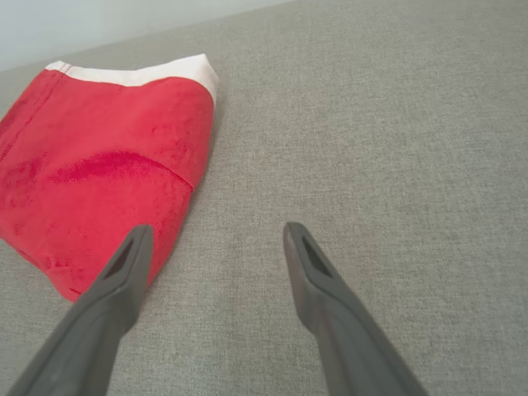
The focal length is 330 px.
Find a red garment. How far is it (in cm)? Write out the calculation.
Pixel: (87, 166)
Endpoints: (32, 262), (171, 62)
Apparent size = √((171 − 32)² + (262 − 62)²) = 244 px
Physical size ≈ 16.5 cm
Depth = focal length × physical size / apparent size = 330 × 16.5 / 244 = 22.3 cm
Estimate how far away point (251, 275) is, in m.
0.196
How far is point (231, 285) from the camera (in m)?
0.197
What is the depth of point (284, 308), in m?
0.184
